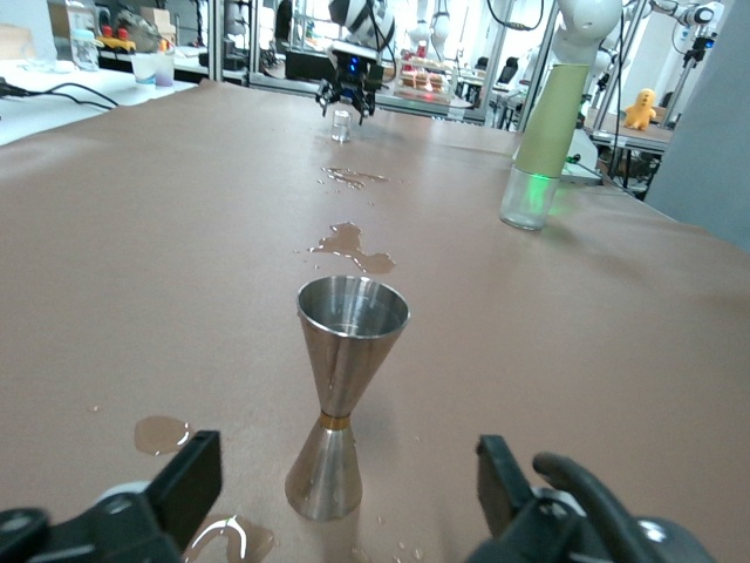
Q: am I lined up on the steel hourglass-shaped jigger near (x=342, y=394) to within 3.1 centimetres
A: Yes
Q: camera to the steel hourglass-shaped jigger near (x=342, y=394) distance pls
Answer in a sentence.
A: The distance between the camera and the steel hourglass-shaped jigger near (x=342, y=394) comes out to 20.1 centimetres.
